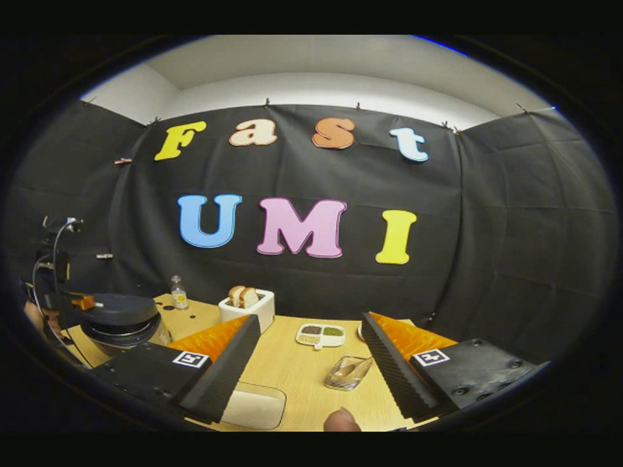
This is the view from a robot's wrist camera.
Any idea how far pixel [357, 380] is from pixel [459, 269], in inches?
31.5

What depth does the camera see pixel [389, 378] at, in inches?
2.7

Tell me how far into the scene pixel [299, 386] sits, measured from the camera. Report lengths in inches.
12.5

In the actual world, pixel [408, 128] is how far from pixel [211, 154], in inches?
40.0

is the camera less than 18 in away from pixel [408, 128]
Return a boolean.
False

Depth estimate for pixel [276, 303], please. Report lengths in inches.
32.4

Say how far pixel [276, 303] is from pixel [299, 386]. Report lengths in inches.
20.6

